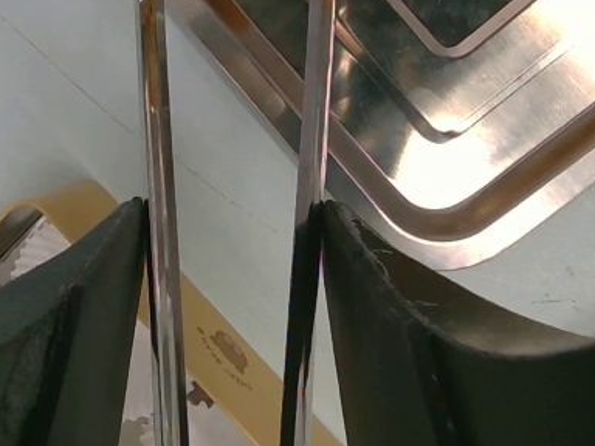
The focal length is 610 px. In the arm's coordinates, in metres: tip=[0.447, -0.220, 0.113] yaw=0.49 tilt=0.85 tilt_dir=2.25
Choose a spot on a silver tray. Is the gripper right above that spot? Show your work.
Silver tray: pixel (501, 78)
Going straight down, the gripper lands at: (285, 176)
Error right in the image ≈ 0.082 m
Error up in the image ≈ 0.038 m
Image right, in the arm's axes = (cos(yaw), sin(yaw)) = (cos(0.49), sin(0.49)) = (0.882, 0.471)
Image up, in the arm's axes = (-sin(yaw), cos(yaw)) = (-0.471, 0.882)
Move = error right × image right + error up × image up = 0.082 × (0.882, 0.471) + 0.038 × (-0.471, 0.882) = (0.054, 0.072) m
New position = tip + move = (0.447, -0.220) + (0.054, 0.072) = (0.501, -0.148) m
Length of the move = √(0.054² + 0.072²) = 0.090 m
Lined up (within 0.02 m)? 0.090 ≥ 0.02, so no
